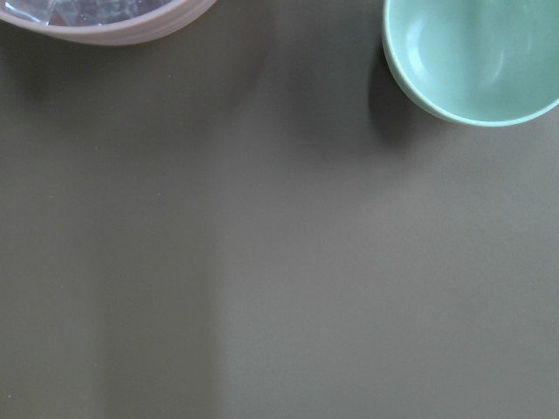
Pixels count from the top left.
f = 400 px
In this image, the depth of the spot at pixel (339, 124) is roughly 29.9 centimetres.
The z-distance from the camera to the spot at pixel (343, 103) is 29.8 centimetres.
The camera sees the spot at pixel (275, 393) at a depth of 30.7 centimetres.
A string stretched from the spot at pixel (432, 22) to the spot at pixel (460, 290) would measure 19.8 centimetres.
The picture puts the spot at pixel (538, 178) at a depth of 30.1 centimetres.
The depth of the spot at pixel (460, 290) is 30.4 centimetres.
From the lens, the spot at pixel (432, 22) is about 29.0 centimetres away.
